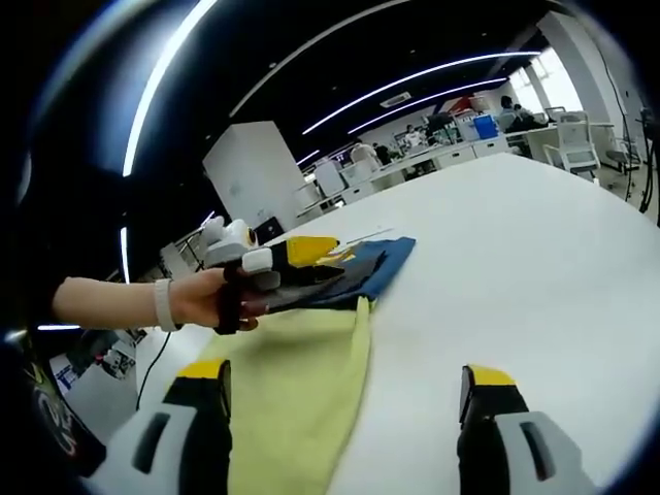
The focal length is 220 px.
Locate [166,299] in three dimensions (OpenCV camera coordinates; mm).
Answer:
(-200, 41, 186)

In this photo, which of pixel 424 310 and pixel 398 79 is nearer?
pixel 424 310

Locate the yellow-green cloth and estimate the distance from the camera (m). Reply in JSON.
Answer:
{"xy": [299, 392], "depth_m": 0.161}

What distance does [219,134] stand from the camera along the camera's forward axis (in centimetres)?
258.3

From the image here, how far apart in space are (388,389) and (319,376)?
65 mm

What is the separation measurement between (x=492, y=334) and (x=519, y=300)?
4.1 centimetres

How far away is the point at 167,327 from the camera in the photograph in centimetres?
19.0

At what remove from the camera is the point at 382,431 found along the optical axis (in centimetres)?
10.2

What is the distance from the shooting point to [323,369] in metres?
0.176

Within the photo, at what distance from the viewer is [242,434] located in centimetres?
13.2

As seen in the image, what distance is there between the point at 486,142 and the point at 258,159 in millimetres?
2856

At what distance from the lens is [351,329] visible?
0.211 m

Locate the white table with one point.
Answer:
(536, 258)

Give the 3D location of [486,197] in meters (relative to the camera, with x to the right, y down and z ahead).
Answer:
(0.274, -0.126, 0.336)

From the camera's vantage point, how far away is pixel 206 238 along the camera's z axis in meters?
0.244

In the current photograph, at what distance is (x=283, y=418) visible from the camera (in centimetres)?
14.0

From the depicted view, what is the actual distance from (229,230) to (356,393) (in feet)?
0.774

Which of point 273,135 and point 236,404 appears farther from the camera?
point 273,135

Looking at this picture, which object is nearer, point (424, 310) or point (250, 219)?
point (424, 310)
